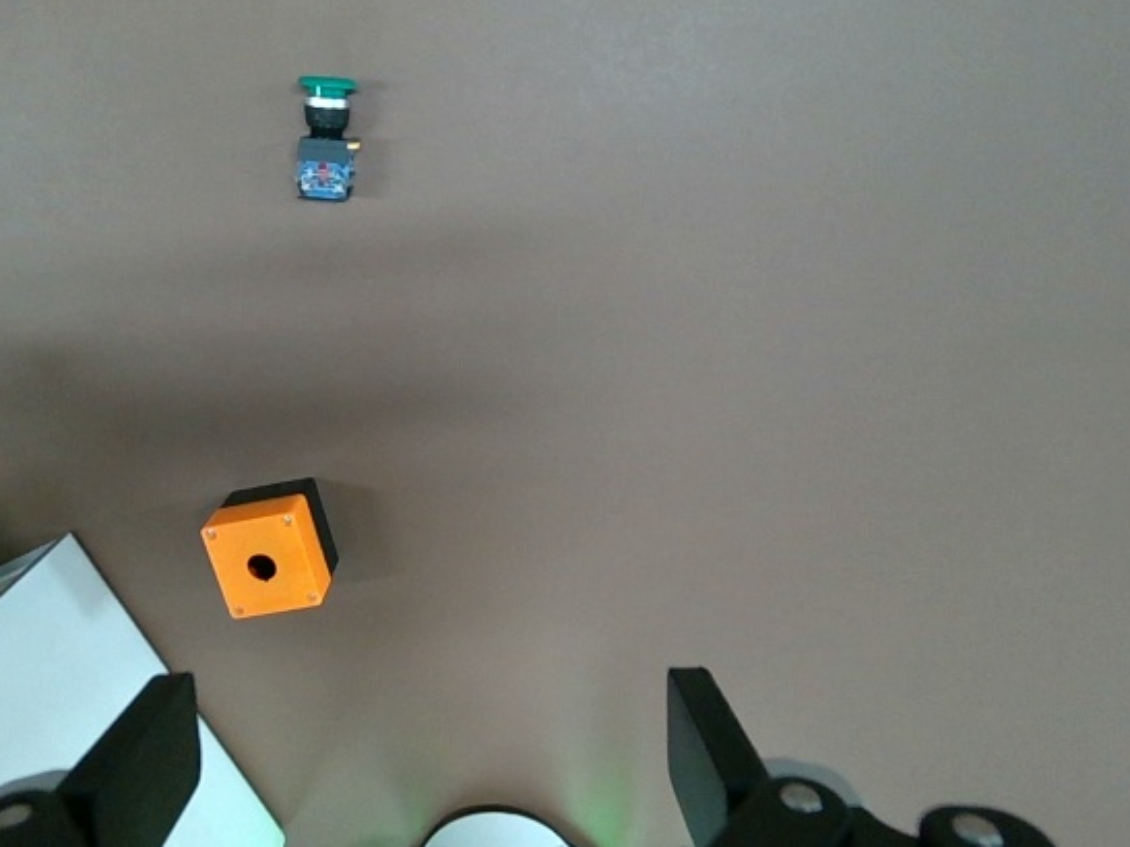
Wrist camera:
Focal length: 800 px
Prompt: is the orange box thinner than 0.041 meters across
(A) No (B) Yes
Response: A

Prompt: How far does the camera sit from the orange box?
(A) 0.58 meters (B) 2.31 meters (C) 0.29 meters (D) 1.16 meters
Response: A

